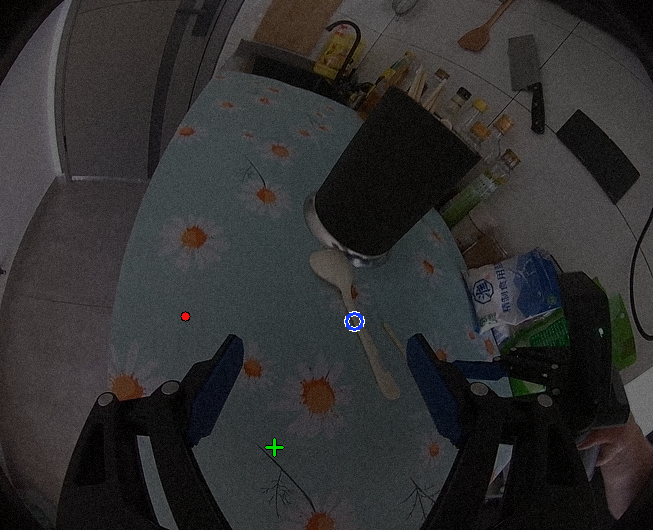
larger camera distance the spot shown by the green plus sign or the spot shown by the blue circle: The spot shown by the blue circle.
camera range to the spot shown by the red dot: 6.0 inches.
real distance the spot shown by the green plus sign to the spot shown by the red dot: 4.2 inches.
